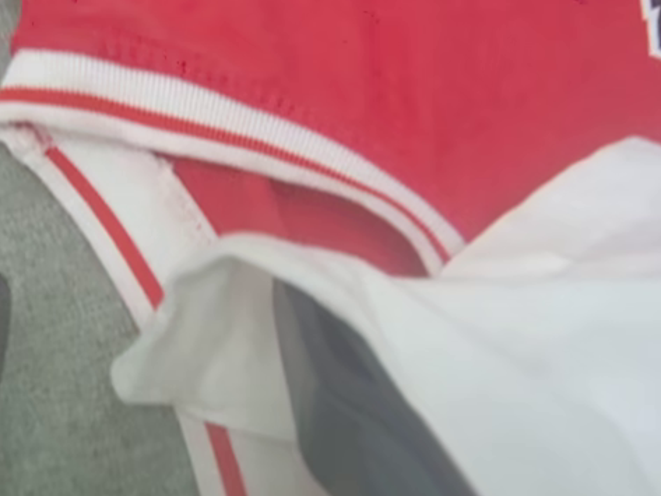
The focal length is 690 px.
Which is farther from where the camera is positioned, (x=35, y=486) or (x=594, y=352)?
(x=594, y=352)

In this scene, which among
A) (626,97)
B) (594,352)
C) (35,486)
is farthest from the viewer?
(626,97)

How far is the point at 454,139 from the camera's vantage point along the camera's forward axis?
167 millimetres

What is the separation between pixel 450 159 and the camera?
6.45 inches

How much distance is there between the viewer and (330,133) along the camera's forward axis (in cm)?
15.6

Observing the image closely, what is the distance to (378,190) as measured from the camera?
0.152 meters

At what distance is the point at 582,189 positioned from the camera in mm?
155

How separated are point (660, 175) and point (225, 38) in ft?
0.324

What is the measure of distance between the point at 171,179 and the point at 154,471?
0.201 ft

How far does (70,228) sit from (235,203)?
0.119 ft

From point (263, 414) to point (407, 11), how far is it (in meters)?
0.112

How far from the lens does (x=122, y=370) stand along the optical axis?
0.117 metres

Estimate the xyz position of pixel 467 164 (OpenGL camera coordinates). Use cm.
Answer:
(3.0, 1.9, -16.5)

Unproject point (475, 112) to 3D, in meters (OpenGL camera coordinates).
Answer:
(0.034, 0.033, -0.172)

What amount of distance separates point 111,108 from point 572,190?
9.9 cm

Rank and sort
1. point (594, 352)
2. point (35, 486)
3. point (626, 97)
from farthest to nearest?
point (626, 97) → point (594, 352) → point (35, 486)

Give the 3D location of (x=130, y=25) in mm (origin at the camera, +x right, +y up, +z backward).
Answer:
(-46, 53, -153)

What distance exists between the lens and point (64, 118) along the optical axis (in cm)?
14.1

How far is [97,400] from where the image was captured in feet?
0.412

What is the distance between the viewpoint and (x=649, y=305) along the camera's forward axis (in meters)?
0.141

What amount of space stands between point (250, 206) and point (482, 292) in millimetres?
49
